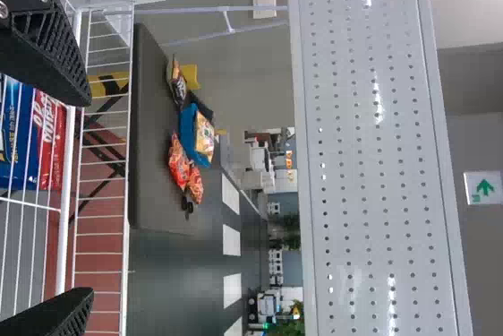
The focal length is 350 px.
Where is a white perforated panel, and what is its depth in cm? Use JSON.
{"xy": [371, 197], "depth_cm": 44.5}
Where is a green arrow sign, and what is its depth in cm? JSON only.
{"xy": [484, 187], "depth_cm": 230.0}
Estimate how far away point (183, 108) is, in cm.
168.8
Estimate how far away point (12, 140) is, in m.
0.48
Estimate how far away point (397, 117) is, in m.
0.46
